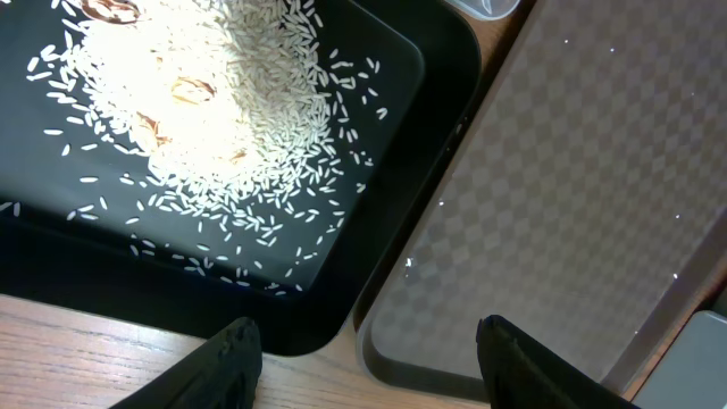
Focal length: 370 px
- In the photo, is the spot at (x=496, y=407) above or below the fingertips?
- In the photo, the spot at (x=496, y=407) is below the fingertips.
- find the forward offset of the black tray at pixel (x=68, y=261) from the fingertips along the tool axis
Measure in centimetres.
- 7.2 centimeters.
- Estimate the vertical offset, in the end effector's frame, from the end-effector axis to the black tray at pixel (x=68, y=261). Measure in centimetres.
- It's 2.8 centimeters down.
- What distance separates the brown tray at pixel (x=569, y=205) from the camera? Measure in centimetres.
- Roughly 27.2 centimeters.
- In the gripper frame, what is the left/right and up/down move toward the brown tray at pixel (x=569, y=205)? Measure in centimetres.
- Shift 15.1 centimeters right and 4.7 centimeters down.
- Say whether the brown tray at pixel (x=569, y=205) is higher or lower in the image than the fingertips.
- The brown tray at pixel (x=569, y=205) is higher in the image.
